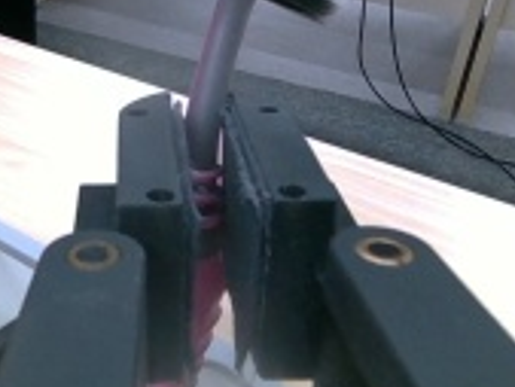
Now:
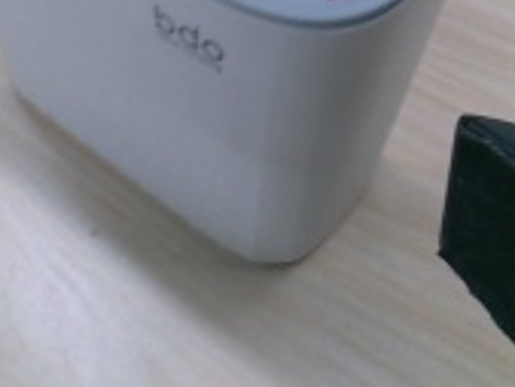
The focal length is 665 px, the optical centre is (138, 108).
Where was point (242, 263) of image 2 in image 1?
out of view
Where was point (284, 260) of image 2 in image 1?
out of view
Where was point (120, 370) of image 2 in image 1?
out of view
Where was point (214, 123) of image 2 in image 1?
out of view
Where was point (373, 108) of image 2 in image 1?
out of view
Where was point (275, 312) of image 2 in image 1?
out of view
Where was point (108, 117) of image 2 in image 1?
out of view
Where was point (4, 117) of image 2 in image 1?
out of view
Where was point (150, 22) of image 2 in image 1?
out of view
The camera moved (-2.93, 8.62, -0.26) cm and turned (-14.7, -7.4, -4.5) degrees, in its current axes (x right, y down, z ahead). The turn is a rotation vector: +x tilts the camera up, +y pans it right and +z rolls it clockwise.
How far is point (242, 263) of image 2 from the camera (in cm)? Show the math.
In image 1: out of view, so can't triangulate
Estimated depth ≈ 21.8 cm
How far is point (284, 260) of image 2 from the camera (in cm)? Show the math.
In image 1: out of view, so can't triangulate
Estimated depth ≈ 21.1 cm
